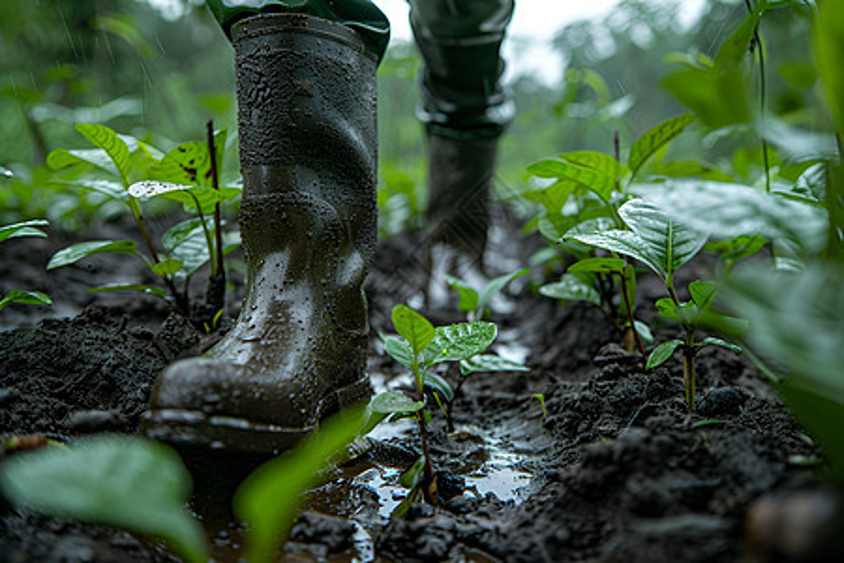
Input: Can you tell if the black rubber boot seen at (289, 246) is more than 10 inches away from the camera?
Output: yes
Input: Can you tell if the boot sole is more than 30 inches away from the camera?
Output: no
Input: Can you tell if the wet leaf seen at (90, 250) is more than 10 inches away from the camera?
Output: yes
Input: Can you tell if the broad green leaf seen at (738, 211) is more than 8.1 inches away from the camera?
Output: yes
